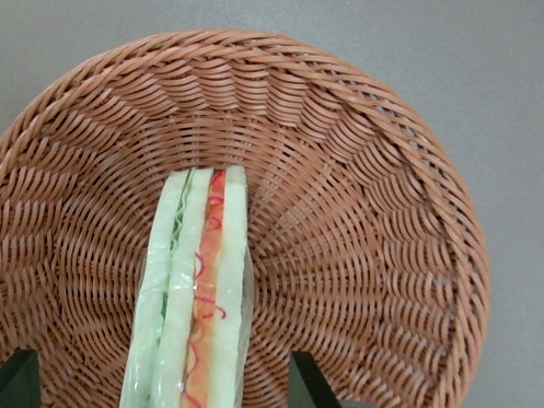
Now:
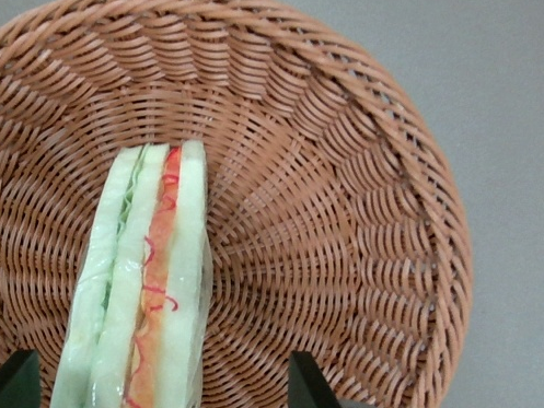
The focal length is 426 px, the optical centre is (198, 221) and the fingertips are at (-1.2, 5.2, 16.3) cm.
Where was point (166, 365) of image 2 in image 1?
[218, 365]
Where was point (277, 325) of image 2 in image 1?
[309, 330]
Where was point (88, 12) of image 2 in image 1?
[146, 58]
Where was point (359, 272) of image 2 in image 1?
[385, 283]
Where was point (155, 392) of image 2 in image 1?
[209, 388]
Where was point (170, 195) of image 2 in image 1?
[216, 215]
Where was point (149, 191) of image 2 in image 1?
[197, 212]
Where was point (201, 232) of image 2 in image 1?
[245, 249]
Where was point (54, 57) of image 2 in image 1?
[113, 94]
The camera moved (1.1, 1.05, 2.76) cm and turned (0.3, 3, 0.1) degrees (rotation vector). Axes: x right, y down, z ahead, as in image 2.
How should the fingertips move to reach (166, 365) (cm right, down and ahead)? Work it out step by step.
In image 1: (218, 365)
Lens distortion: small
With the camera's turn undone = (218, 365) rotated by (-0.3, -3, -0.1) degrees = (196, 367)
Shift in x = 196 - 166 = 30 px
Pixels from centre = 196 - 198 = -2 px
Depth = (focal length * move right - pixels from centre * move ahead) / shift = (426 * 1.1 - (-2) * 2.76) / 30 = (468.6 - (-5.52)) / 30 = 474.12 / 30 = 15.8 cm
Right of the camera = (x - centre x) * depth / focal length = (166 - 198) * 15.8 / 426 = -1.2 cm
Down from the camera = (y - centre y) * depth / focal length = (365 - 221) * 15.8 / 426 = 5.3 cm
From the fingertips = (right, down, depth) - fingertips = (-1.2, 5.3, 15.8) - (-1.2, 5.2, 16.3) = (0.0, 0.1, -0.5) cm
Is that point where the fingertips would close? yes
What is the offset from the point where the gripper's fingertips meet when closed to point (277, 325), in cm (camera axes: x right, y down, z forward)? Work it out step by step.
In image 1: (309, 330)
Lens distortion: small
With the camera's turn undone = (309, 330) rotated by (-0.3, -3, -0.1) degrees = (286, 331)
Shift in x = 286 - 277 = 9 px, too small to triangulate
Depth by eye ≈ 25.0 cm
Right of the camera = (x - centre x) * depth / focal length = (277 - 198) * 25.0 / 426 = 4.6 cm
Down from the camera = (y - centre y) * depth / focal length = (325 - 221) * 25.0 / 426 = 6.1 cm
From the fingertips = (right, down, depth) - fingertips = (4.6, 6.1, 25.0) - (-1.2, 5.2, 16.3) = (5.8, 0.9, 8.7) cm
Is that point where the fingertips would close? no
